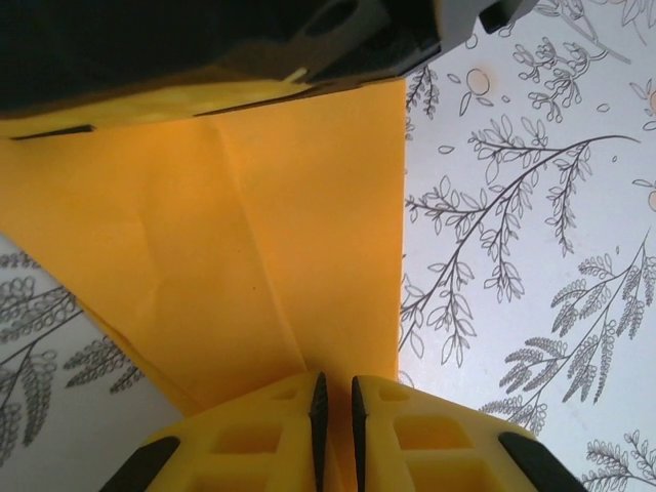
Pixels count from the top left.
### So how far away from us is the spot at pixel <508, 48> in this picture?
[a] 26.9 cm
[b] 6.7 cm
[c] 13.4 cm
c

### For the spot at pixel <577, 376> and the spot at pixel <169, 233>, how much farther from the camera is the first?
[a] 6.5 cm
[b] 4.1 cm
b

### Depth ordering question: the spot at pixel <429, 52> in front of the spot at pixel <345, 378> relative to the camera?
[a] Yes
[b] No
a

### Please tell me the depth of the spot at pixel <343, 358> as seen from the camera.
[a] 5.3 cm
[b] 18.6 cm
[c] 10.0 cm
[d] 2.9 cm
c

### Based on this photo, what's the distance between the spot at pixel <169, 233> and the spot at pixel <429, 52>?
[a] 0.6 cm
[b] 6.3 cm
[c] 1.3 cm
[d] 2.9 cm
b

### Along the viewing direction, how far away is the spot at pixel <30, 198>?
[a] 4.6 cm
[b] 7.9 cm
b

